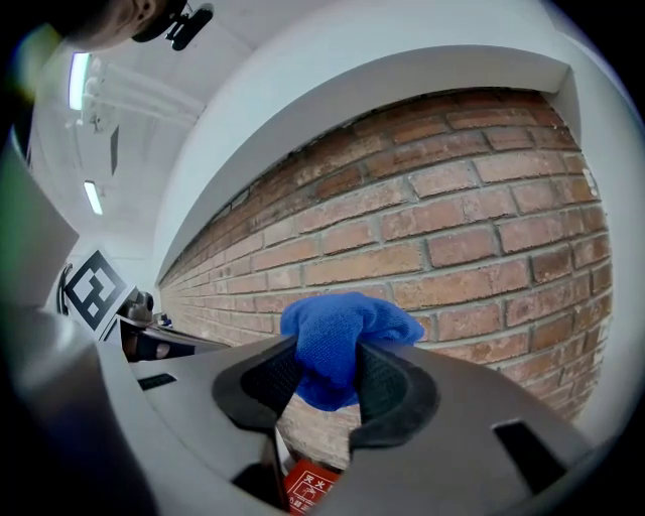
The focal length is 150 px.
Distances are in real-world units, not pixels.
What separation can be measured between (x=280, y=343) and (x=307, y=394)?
0.056 meters

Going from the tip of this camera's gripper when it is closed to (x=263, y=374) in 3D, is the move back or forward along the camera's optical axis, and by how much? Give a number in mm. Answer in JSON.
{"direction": "back", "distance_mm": 42}

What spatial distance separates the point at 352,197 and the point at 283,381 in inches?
11.67

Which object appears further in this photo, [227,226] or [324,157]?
[227,226]

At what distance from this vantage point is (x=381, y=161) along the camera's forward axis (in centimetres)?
25.6

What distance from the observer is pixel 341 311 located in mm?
95

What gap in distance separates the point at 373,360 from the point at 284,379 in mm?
57

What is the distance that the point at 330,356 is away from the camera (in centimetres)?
8.7

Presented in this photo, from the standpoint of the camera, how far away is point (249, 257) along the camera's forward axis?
17.36 inches

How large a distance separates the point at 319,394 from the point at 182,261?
1.392 m

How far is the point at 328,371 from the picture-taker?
0.086m

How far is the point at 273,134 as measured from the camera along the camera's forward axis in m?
0.252

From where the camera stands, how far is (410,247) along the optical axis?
23.2 cm

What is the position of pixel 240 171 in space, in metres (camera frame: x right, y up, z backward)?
(-0.223, 0.230, -0.336)

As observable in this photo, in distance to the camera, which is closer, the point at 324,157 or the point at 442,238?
the point at 442,238

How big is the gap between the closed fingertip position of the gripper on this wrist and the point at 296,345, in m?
0.019

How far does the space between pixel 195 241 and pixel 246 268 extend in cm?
65.1

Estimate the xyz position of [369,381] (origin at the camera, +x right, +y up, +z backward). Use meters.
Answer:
(0.028, -0.078, -0.081)

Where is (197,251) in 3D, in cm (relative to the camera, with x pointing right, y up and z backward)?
(-74.5, 4.8, -73.1)

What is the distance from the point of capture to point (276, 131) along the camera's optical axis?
0.809ft

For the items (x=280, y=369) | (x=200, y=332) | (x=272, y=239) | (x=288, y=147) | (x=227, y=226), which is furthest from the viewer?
(x=200, y=332)

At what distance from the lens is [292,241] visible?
1.160ft

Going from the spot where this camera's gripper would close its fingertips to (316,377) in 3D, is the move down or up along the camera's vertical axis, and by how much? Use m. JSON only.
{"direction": "down", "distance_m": 0.028}

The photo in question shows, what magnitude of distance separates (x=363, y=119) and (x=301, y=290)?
0.421 metres

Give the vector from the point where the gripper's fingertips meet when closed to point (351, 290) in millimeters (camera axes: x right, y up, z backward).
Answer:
(55, -5, -172)

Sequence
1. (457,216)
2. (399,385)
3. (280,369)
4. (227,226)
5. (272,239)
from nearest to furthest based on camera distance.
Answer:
1. (399,385)
2. (280,369)
3. (457,216)
4. (272,239)
5. (227,226)

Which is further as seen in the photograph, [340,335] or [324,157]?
[324,157]
